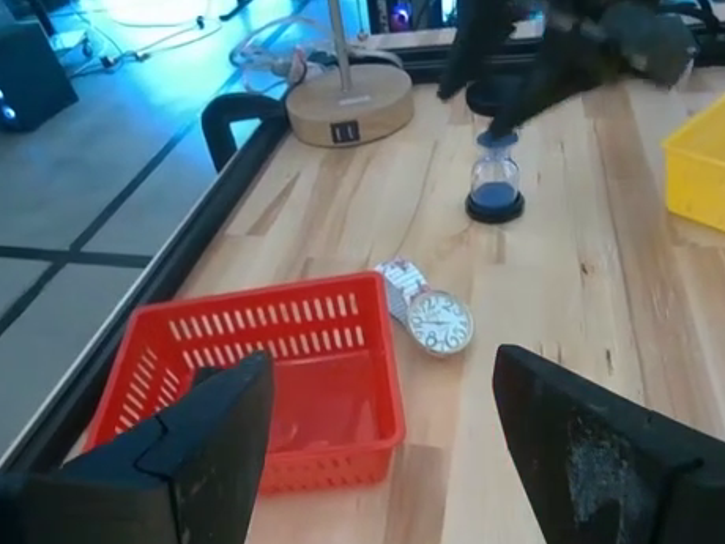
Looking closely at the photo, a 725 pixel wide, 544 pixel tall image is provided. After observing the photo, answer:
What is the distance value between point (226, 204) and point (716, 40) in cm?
52.7

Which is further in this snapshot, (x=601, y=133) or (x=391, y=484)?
(x=601, y=133)

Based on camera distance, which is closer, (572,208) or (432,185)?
(572,208)

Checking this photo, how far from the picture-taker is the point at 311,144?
550 millimetres

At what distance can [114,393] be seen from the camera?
0.263 m

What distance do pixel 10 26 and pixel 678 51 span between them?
151.10 inches

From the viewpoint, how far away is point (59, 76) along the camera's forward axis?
3231 millimetres

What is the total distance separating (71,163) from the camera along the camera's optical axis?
265.1 centimetres

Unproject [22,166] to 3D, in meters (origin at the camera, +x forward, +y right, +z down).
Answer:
(2.729, -1.873, -0.582)

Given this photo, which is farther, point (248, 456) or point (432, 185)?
point (432, 185)

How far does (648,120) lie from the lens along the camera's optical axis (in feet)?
1.588

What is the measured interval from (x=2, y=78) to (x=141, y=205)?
1.603m

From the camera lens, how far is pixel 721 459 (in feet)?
0.204

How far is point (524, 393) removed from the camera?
94 millimetres

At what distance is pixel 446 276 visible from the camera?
14.58 inches

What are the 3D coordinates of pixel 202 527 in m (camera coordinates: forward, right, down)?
(0.065, -0.021, 0.033)

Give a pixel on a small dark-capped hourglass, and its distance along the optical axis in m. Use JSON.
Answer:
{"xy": [494, 178], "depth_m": 0.395}

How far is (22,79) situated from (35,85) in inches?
3.20
